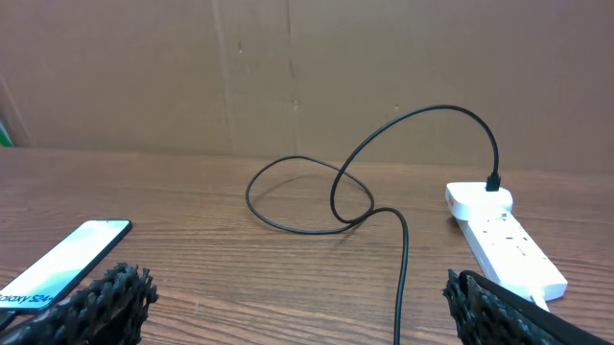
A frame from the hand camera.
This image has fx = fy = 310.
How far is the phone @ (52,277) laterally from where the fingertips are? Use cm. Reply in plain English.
With respect to the gripper tips, the lateral displacement of the phone @ (52,277) is 29.1cm to the left.

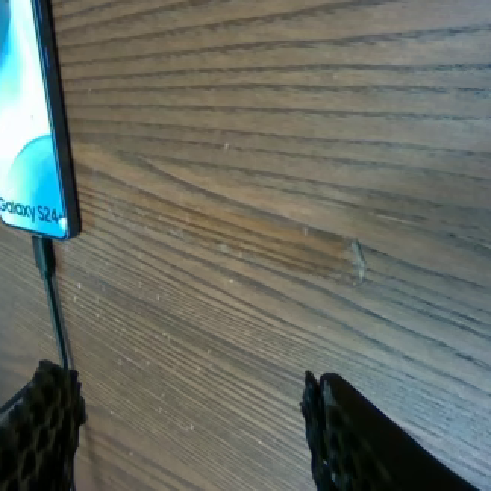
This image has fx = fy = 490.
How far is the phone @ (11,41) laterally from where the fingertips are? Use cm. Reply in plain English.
With respect to the gripper tips, the lateral displacement of the phone @ (11,41) is 9.7cm to the left.

